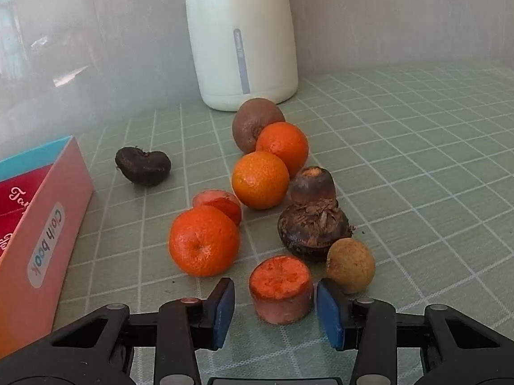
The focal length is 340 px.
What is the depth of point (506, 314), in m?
0.134
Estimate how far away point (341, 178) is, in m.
0.251
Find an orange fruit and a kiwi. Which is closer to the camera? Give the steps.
Orange fruit: at (204, 239), depth ~ 16.8 cm
Kiwi: at (257, 113), depth ~ 26.7 cm
Compare the depths: 16.8 < 26.7
Closer: orange fruit
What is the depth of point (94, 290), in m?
0.184
